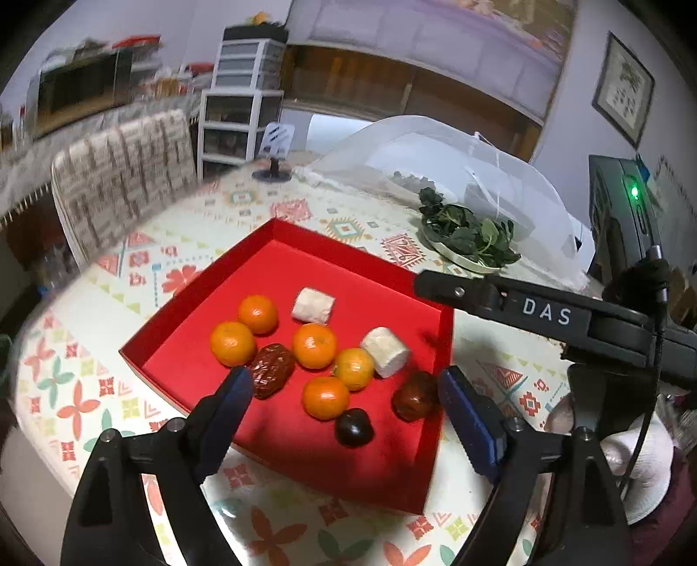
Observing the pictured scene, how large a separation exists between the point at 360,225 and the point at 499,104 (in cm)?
142.0

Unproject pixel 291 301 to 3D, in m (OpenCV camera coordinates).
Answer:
(-0.055, 0.006, 0.261)

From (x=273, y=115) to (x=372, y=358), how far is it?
1.540 metres

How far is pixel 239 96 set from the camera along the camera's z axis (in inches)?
40.18

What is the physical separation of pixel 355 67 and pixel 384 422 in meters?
1.704

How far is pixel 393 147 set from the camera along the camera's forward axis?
19.99 inches

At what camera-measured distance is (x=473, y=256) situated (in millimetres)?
388

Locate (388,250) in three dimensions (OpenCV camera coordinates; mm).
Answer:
(61, -64, 379)

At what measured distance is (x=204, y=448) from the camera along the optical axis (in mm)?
64

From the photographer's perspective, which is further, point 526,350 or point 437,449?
point 526,350

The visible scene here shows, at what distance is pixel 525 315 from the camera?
0.085m

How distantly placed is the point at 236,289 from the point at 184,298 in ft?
0.198

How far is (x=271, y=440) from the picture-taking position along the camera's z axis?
161mm

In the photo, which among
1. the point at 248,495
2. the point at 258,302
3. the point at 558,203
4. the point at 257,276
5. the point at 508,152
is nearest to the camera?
the point at 248,495

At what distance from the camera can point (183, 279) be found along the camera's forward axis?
0.248 metres

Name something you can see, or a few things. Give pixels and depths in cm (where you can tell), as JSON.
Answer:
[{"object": "orange", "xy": [326, 397], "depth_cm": 16.8}, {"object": "patterned chair", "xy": [122, 165]}, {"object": "clear mesh food cover", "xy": [435, 161]}, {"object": "red tray", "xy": [349, 270], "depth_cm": 31.4}, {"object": "small stand", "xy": [272, 144], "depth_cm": 43.5}]

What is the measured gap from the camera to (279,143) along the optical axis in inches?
17.20

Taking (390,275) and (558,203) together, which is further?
(558,203)
